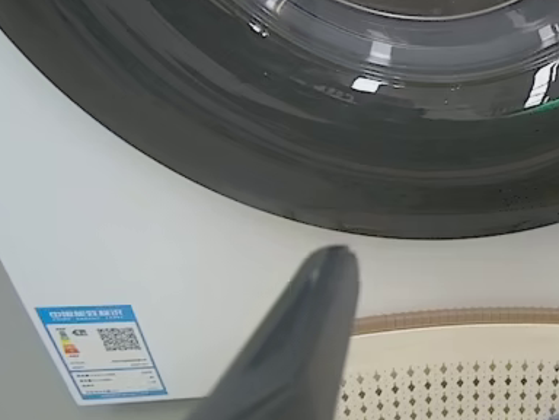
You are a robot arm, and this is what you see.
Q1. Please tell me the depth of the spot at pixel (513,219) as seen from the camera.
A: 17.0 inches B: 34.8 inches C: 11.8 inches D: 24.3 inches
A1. A

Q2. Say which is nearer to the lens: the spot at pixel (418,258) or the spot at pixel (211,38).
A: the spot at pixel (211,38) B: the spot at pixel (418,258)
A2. A

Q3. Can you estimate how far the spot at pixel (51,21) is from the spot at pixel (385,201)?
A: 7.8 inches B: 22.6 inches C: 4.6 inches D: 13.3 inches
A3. A

